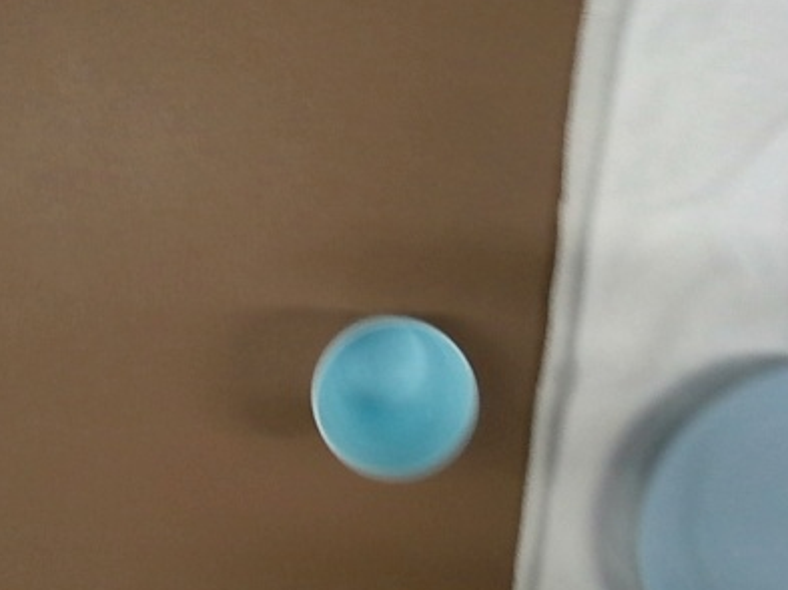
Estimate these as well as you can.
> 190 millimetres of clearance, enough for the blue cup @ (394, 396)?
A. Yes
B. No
A
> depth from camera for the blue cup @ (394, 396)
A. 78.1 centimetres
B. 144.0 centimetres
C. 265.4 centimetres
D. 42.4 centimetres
D
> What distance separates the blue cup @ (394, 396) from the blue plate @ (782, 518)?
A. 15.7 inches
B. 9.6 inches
B
